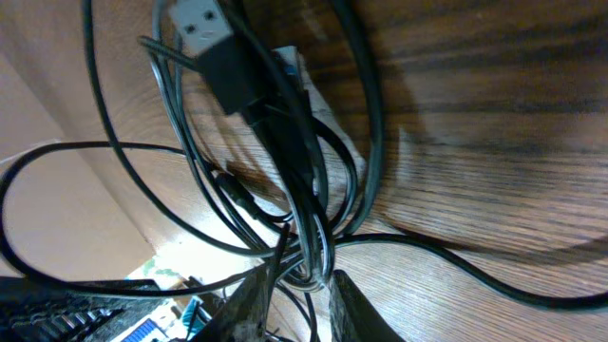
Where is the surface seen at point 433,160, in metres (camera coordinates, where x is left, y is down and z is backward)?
(-0.035, -0.003, -0.081)

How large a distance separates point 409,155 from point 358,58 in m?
0.030

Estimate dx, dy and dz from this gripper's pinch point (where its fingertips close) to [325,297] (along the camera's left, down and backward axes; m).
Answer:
(-0.015, 0.046, -0.100)

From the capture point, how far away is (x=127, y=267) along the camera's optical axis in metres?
0.872

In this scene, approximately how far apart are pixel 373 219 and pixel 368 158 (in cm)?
2.8

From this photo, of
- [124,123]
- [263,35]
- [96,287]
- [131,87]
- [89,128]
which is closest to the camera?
[263,35]

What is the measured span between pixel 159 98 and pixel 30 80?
62.6cm

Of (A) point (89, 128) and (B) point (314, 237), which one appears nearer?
(B) point (314, 237)

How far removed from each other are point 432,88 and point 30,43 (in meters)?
0.508

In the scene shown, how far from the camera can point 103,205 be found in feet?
2.705

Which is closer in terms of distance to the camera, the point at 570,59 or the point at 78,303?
the point at 570,59

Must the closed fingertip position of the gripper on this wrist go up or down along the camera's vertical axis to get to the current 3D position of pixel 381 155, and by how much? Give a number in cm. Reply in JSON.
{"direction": "up", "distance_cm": 3.9}

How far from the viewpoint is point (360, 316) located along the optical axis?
64mm

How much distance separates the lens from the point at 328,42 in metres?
0.083

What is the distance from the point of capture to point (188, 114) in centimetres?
17.4

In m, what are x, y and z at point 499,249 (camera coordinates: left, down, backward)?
(-0.054, 0.022, -0.083)

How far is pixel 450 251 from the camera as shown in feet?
0.314

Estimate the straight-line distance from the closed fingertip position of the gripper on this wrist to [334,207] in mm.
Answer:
37

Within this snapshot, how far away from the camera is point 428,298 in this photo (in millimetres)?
117

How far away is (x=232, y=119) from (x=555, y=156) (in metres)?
0.118

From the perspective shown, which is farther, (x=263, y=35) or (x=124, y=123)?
(x=124, y=123)

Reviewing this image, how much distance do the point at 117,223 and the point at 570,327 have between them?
969 mm

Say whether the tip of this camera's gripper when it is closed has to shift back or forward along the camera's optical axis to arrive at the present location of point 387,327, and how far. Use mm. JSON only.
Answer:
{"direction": "back", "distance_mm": 34}

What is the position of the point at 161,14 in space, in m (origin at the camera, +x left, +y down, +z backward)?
(0.058, -0.065, -0.127)

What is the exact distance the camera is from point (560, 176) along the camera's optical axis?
0.063m

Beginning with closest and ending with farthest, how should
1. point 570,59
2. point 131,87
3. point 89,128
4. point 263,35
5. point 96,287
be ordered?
point 570,59 < point 263,35 < point 96,287 < point 131,87 < point 89,128

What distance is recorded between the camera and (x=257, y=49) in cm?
7.7
